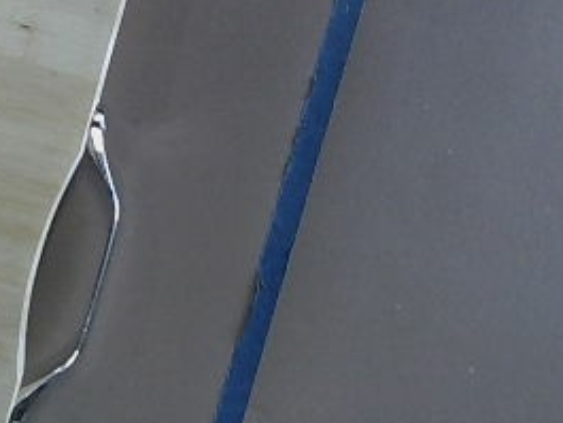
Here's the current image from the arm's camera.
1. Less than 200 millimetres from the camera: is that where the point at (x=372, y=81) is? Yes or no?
No
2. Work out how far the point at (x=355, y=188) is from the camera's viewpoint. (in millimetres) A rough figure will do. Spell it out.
Three hundred sixty-four millimetres
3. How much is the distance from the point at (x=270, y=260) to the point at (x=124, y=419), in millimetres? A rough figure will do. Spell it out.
Seventy-nine millimetres
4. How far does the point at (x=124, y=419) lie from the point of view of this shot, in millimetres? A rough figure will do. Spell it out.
Three hundred sixty millimetres
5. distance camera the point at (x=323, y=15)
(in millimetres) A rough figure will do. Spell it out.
Three hundred fifty-six millimetres
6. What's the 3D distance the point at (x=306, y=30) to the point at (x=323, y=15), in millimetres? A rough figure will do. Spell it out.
Eight millimetres
